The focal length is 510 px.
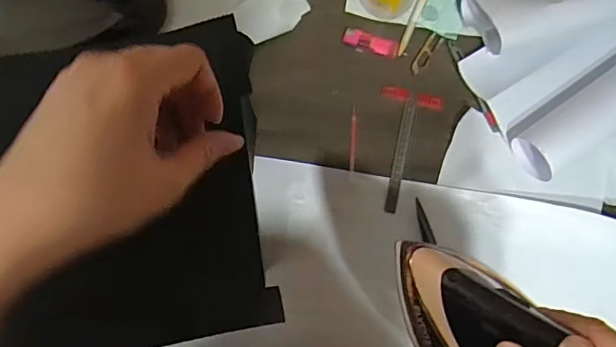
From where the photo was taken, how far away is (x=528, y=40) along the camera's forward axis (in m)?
0.694

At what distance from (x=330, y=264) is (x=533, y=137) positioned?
318mm

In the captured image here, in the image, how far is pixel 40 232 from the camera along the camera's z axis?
207 millimetres

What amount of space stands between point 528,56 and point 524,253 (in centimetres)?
28.2

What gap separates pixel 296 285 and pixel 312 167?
0.494 feet

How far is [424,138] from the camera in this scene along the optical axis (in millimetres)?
684

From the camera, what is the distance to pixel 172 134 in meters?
0.295

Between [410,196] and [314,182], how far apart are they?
0.130 metres

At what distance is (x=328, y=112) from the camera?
2.220ft

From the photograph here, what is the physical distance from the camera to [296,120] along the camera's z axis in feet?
2.186

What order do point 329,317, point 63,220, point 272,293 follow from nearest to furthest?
point 63,220
point 272,293
point 329,317

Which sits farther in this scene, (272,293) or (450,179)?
(450,179)

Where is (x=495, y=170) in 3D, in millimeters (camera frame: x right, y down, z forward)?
(251, -4, 679)

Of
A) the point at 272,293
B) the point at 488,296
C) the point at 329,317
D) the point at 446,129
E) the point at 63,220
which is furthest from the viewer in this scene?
the point at 446,129

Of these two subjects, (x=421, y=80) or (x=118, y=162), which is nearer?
(x=118, y=162)

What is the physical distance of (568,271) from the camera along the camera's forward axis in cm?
71.1

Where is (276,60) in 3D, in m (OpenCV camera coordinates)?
(-0.042, -0.151, 0.678)

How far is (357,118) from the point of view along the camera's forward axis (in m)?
0.682

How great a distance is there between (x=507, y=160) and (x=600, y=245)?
0.170m

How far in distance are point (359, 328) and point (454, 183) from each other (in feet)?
0.755

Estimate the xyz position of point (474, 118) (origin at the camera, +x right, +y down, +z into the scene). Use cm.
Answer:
(22.5, -7.5, 68.6)

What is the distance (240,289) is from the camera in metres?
0.319

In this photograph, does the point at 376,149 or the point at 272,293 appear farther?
the point at 376,149
